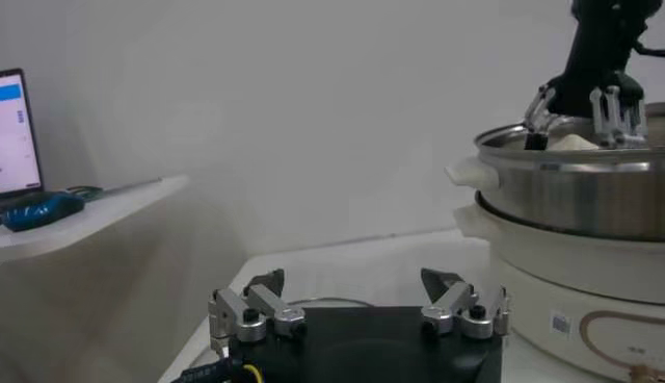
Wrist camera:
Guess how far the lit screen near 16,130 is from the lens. about 0.653 metres
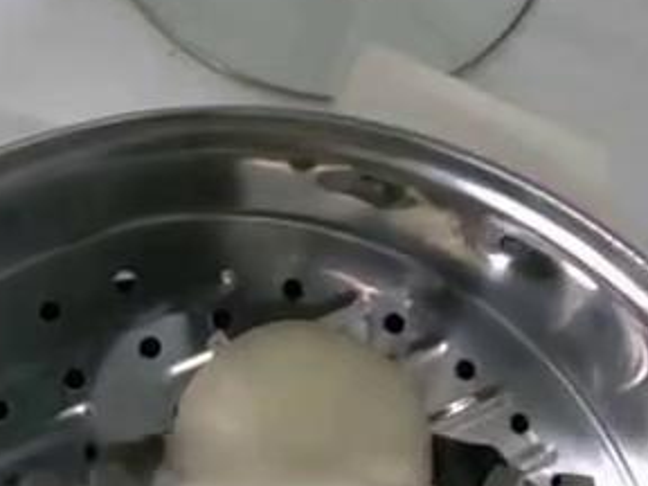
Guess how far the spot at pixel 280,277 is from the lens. about 0.257 metres
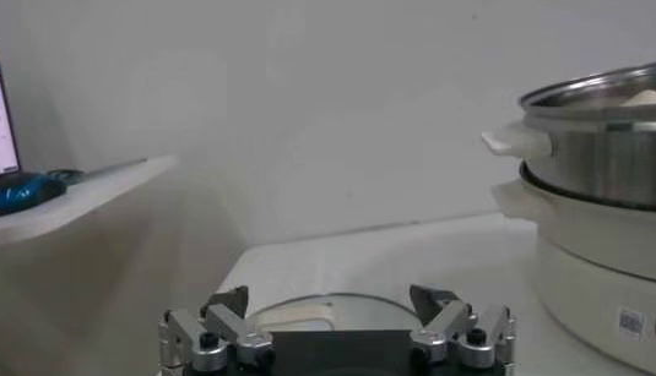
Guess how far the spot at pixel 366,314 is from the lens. about 0.482 metres
